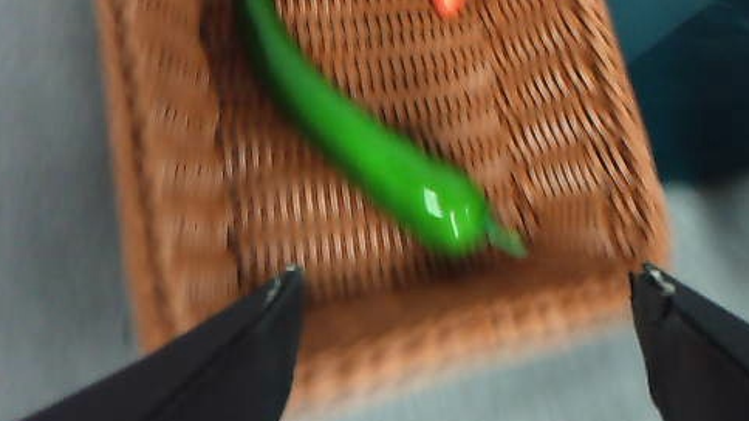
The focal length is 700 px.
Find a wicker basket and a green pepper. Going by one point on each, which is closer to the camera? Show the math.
Wicker basket: at (513, 88), depth ≈ 32.9 cm
Green pepper: at (434, 200), depth ≈ 27.4 cm
Depths: 27.4 < 32.9
Closer: green pepper
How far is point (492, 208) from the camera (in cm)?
31.8
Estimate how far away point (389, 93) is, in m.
0.318
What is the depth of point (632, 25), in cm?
38.5
